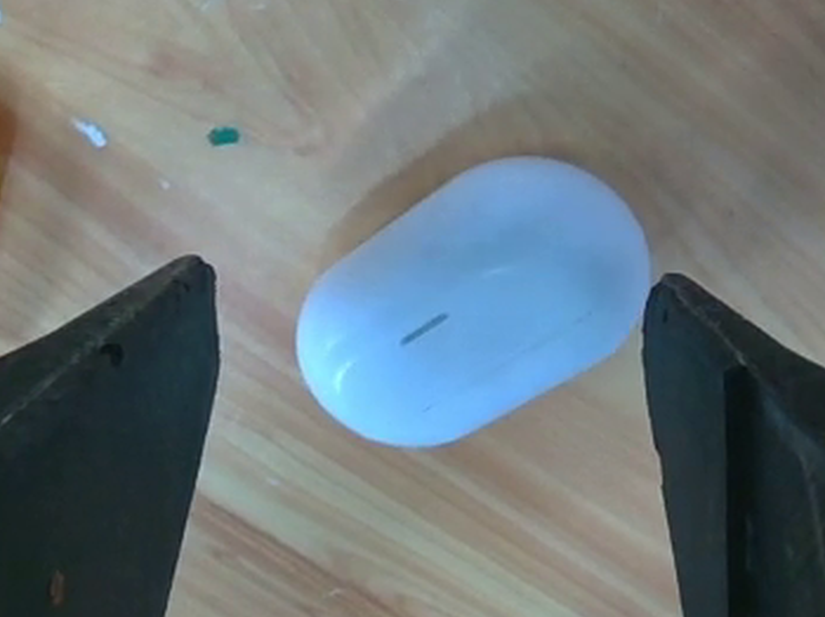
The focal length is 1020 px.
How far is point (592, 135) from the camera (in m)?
0.17
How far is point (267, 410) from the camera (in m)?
0.21
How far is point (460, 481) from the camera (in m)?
0.22
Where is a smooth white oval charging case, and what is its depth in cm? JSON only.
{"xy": [482, 300], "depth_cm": 15.8}
